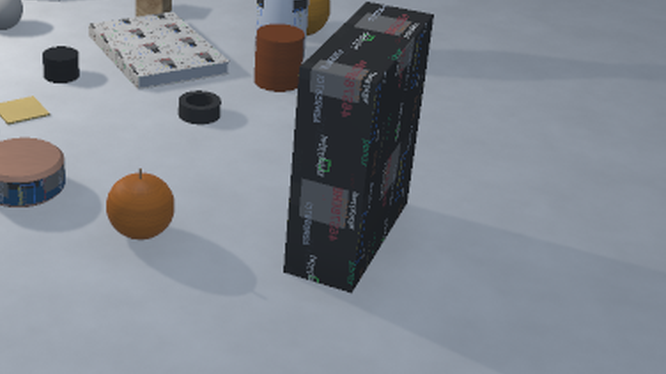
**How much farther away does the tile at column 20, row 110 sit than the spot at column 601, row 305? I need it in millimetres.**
By about 205 mm.

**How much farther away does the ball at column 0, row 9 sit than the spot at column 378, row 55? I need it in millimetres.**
By about 443 mm.

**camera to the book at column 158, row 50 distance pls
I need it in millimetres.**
Estimated at 1267 mm.

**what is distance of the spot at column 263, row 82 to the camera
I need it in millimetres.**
1232 mm, roughly.

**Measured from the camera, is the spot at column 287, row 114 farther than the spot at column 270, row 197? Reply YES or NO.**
YES

